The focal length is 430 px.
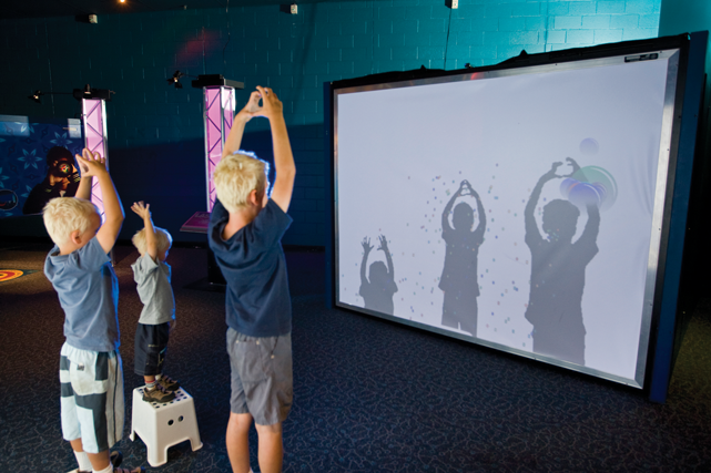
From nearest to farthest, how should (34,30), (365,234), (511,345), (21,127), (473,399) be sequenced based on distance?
(473,399) < (511,345) < (365,234) < (21,127) < (34,30)

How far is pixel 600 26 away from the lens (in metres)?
5.43

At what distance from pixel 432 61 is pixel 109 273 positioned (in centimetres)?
526

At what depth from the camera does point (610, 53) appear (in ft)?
7.84

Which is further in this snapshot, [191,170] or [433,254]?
[191,170]

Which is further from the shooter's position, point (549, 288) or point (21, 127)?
point (21, 127)

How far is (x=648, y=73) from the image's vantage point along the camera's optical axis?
2305 mm

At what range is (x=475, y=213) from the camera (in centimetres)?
301

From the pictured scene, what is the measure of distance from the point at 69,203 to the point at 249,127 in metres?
5.22

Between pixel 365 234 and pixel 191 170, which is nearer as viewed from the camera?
pixel 365 234

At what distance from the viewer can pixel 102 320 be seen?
1.60m

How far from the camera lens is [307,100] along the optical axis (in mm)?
6277

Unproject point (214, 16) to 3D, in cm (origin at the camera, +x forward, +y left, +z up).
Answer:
(631, 205, 322)

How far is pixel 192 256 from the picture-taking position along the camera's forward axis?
246 inches

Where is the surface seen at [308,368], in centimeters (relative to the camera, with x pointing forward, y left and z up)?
(284, 31, -87)

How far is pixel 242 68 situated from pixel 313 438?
5675 millimetres

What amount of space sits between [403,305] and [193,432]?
6.23ft

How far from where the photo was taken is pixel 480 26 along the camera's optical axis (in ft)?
18.7

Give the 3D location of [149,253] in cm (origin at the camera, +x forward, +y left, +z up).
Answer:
(201, 96, -8)

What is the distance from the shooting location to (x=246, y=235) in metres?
1.36

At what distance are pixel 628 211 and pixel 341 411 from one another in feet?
6.42

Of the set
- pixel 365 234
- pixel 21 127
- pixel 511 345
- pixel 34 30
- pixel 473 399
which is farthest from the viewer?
pixel 34 30

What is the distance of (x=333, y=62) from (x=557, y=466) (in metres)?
5.61
